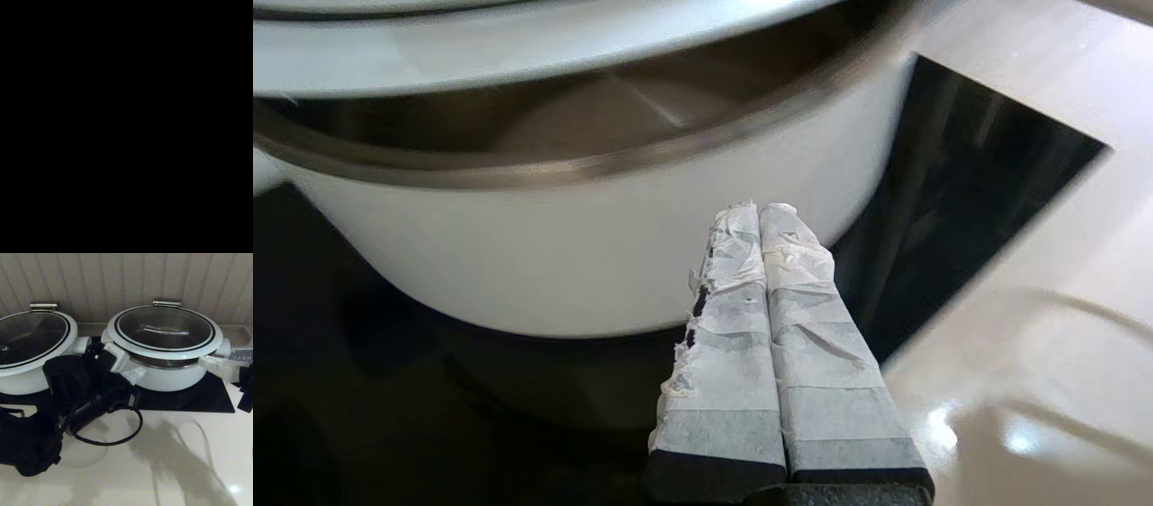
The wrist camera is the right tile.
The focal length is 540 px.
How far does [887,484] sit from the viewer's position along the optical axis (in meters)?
0.069

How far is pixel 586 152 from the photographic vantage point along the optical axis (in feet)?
0.530

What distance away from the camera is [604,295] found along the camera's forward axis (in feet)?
0.719

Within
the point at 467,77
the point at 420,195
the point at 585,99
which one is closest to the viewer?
the point at 467,77

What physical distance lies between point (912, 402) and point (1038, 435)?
50 mm

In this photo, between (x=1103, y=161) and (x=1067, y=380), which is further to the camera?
(x=1103, y=161)

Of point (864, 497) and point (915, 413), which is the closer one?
point (864, 497)

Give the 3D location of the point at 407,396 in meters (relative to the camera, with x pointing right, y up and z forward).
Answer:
(-0.134, -0.065, 0.242)

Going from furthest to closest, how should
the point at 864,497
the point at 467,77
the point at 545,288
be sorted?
the point at 545,288 → the point at 467,77 → the point at 864,497

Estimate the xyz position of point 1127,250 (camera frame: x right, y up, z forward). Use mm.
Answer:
(214, 1, 262)

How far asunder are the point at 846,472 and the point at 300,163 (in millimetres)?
185

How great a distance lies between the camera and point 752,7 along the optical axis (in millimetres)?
135

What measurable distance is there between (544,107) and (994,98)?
0.973 ft

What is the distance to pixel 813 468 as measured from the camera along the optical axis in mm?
73

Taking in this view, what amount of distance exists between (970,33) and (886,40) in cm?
26.2

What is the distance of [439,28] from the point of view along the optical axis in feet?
0.448

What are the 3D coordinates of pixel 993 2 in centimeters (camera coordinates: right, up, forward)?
(23.0, 19.8, 41.4)

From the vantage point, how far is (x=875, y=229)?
28.2 cm

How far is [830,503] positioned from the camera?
6.6 centimetres

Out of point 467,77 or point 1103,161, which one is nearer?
point 467,77

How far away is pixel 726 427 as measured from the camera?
0.256 ft

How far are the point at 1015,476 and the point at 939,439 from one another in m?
0.030

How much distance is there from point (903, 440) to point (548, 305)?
0.172 metres
